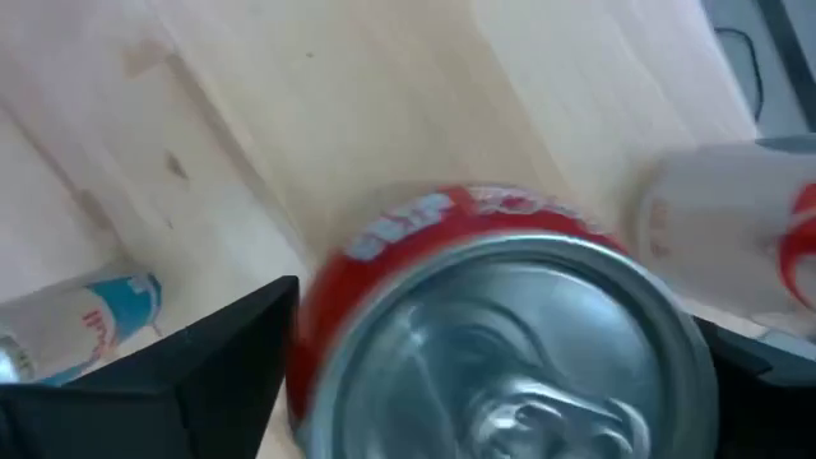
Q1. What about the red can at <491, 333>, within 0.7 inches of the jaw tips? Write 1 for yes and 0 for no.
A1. 0

